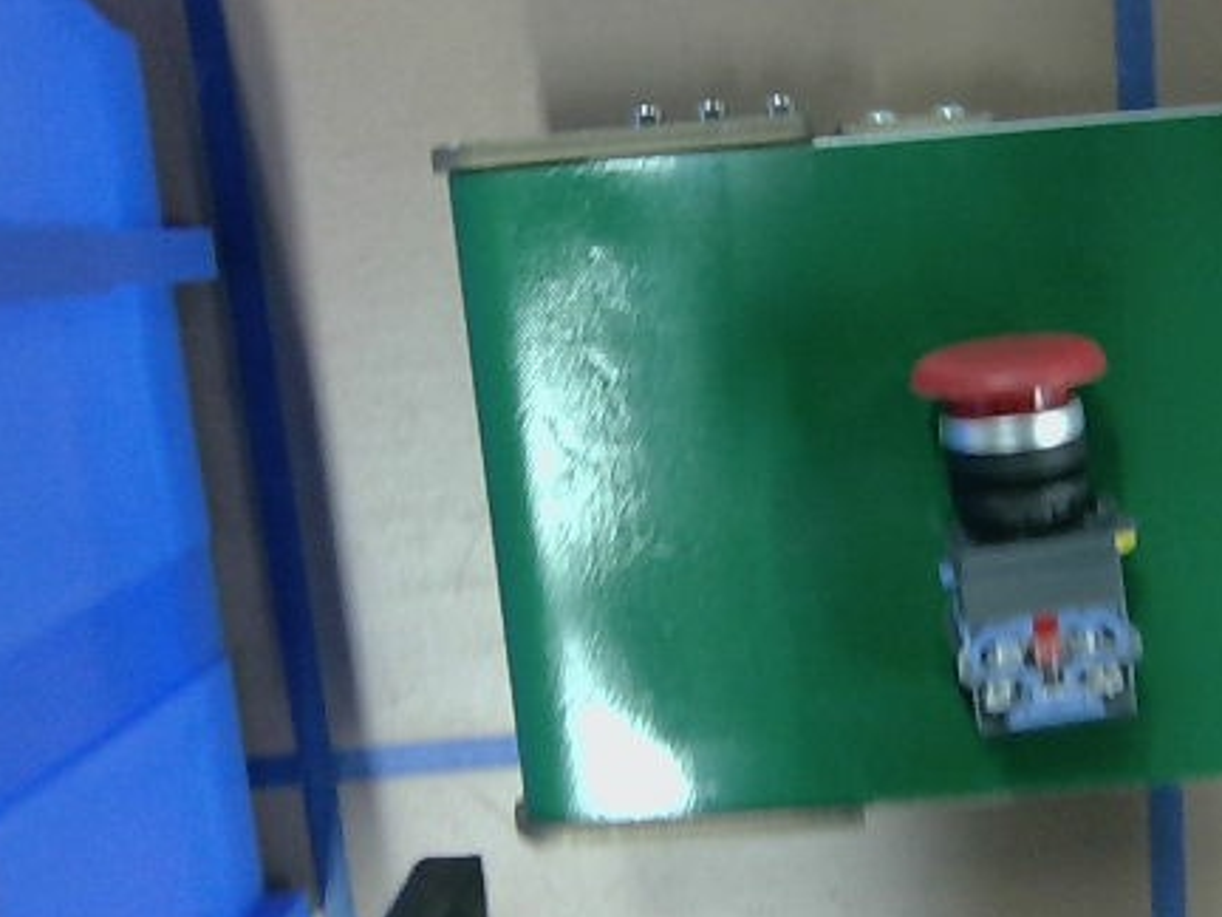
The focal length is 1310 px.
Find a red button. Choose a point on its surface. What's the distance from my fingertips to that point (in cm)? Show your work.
Where the fingertips would meet: pixel (898, 880), depth ≈ 16.0 cm
Red button: pixel (1011, 375), depth ≈ 27.0 cm
Ahead = object depth - fingertip depth = 27.0 - 16.0 = 11.0 cm
Right of the fingertips ≈ 3.2 cm
Down from the fingertips ≈ -6.5 cm
Total distance = √(ahead² + right² + down²) = √(11.0² + 3.2² + (-6.5)²) = 13.2 cm
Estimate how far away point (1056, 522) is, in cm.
27.5
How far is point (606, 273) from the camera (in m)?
0.280
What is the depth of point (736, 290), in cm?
28.1
